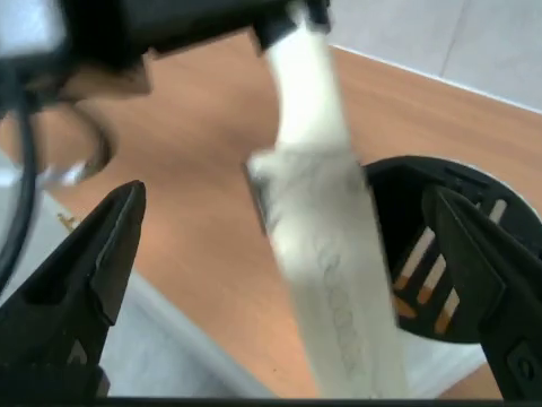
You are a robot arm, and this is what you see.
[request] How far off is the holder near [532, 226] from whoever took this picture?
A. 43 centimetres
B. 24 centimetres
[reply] B
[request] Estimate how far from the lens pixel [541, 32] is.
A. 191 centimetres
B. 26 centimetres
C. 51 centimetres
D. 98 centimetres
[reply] C
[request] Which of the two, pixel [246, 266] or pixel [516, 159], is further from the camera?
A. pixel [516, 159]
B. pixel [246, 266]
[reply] A
